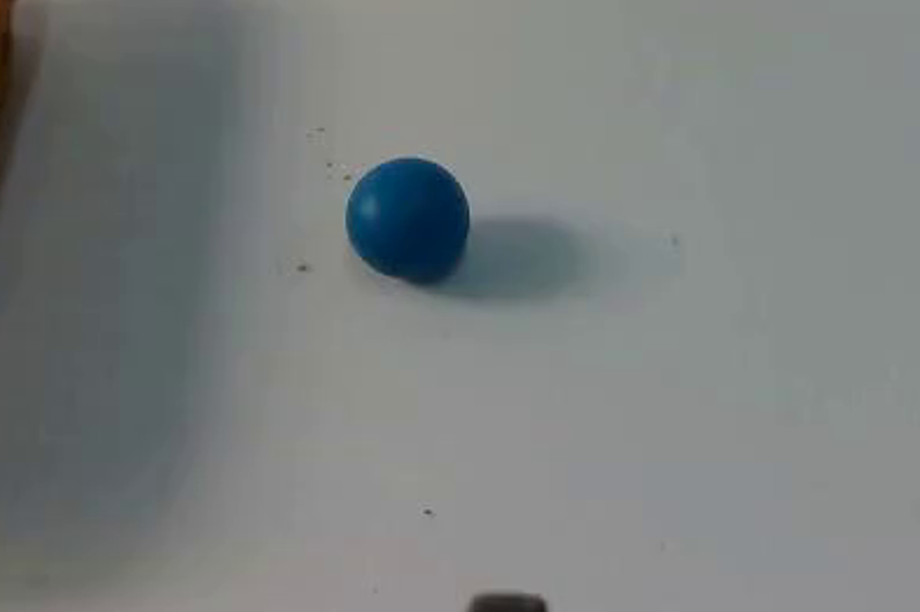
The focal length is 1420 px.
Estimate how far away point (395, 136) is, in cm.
55.0
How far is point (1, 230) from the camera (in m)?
0.519
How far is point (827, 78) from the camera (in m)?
0.564
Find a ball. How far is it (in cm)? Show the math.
Position in the image: (412, 216)
Edge pixels: (408, 157), (408, 283)
Apparent span = 283 − 157 = 126 px
True span ≈ 4.3 cm
Distance from the camera = focal length × true span ÷ apparent span = 1420 × 4.3 ÷ 126 = 48.5 cm
